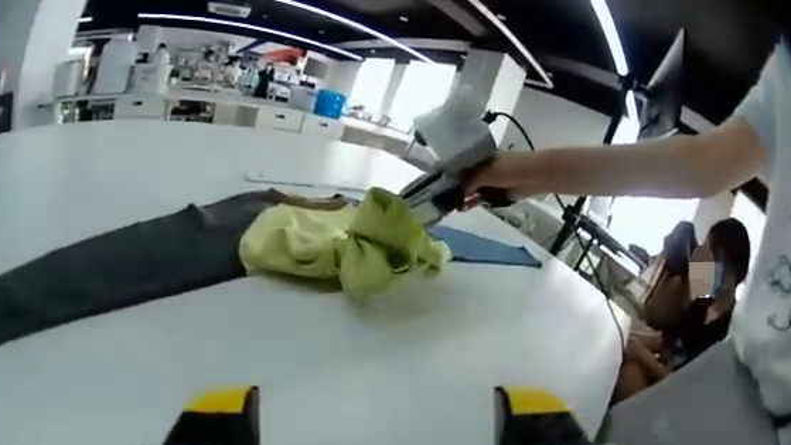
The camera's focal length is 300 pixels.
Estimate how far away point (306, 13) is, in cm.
422.9
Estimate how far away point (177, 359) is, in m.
0.162
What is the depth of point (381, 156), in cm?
111.5
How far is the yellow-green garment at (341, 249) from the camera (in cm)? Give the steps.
Real span: about 17.5 cm
Edges: (246, 265), (426, 235)
Span in pixels = sqrt((426 - 246)^2 + (265 - 235)^2) = 182 px
Distance from the camera = focal length * real span / span in pixels = 300 * 17.5 / 182 = 28.8 cm
